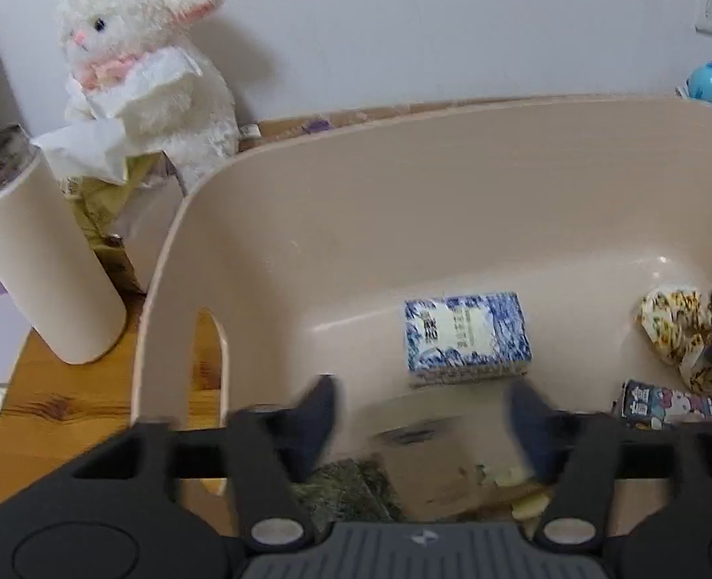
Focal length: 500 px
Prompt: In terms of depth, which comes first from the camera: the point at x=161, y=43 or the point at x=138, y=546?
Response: The point at x=138, y=546 is in front.

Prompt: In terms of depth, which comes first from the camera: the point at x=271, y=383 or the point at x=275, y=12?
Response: The point at x=271, y=383 is in front.

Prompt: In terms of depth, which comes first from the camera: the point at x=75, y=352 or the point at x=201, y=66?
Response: The point at x=75, y=352 is in front.

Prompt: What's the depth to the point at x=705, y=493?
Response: Around 5.7 centimetres.

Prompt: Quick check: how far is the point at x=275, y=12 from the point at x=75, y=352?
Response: Close to 34.7 centimetres.

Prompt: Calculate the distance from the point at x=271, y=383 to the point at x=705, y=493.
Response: 22.1 centimetres

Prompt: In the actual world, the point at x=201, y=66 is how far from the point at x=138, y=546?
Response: They're about 41.0 centimetres apart.

